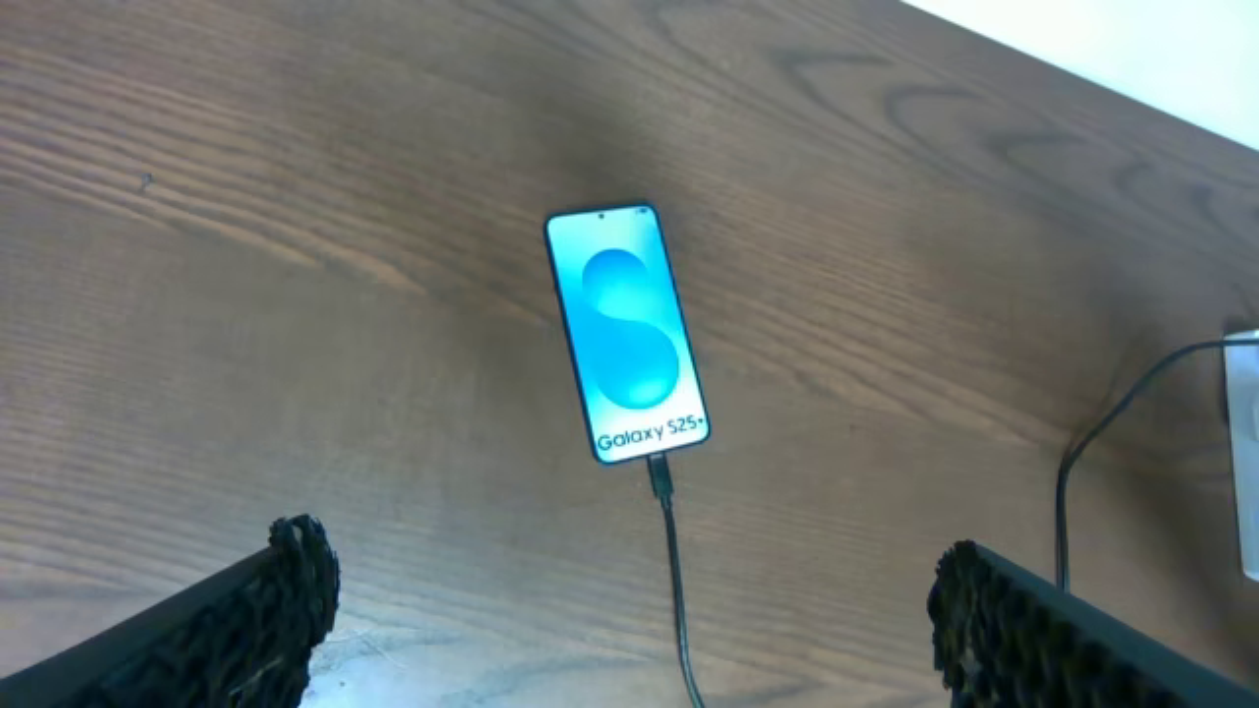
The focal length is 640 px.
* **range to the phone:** 15.3 inches
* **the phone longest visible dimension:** 6.2 inches
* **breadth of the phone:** 2.9 inches
